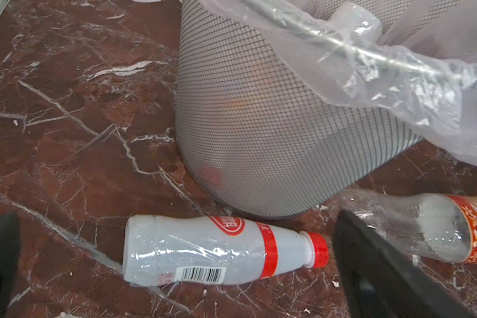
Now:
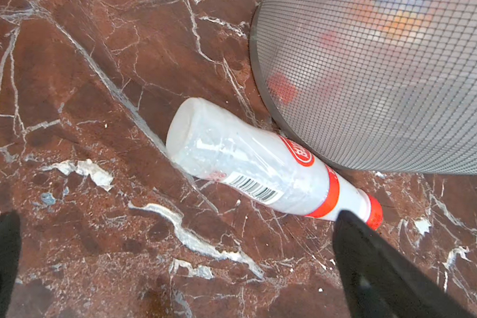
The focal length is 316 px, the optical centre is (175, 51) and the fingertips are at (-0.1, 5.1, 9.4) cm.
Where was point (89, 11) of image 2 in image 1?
[37, 178]
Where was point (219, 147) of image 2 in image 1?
[155, 251]
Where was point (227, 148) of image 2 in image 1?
[162, 249]
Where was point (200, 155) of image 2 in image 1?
[144, 265]
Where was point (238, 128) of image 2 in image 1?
[167, 227]
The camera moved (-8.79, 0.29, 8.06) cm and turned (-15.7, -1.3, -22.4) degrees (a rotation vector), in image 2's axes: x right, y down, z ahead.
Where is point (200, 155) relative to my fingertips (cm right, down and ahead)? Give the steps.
Match in image 1: (144, 265)
Lens distortion: small
With the camera's turn undone = (144, 265) rotated by (15.7, 1.3, 22.4) degrees = (101, 135)
Disparity in x = 101 - 200 = -99 px
Pixels from centre = 101 - 175 = -74 px
Depth = (focal length × move right - pixels from centre × move ahead) / disparity = (316 × (-8.79) - (-74) × 8.06) / (-99) = (-2777.64 - (-596.44)) / (-99) = -2181.2 / (-99) = 22.0 cm
Right of the camera ≈ 1.8 cm
Down from the camera ≈ 6.7 cm
From the fingertips = (right, down, depth) - fingertips = (1.8, 6.7, 22.0) - (-0.1, 5.1, 9.4) = (1.9, 1.6, 12.6) cm
Would the fingertips close on that exact spot? no
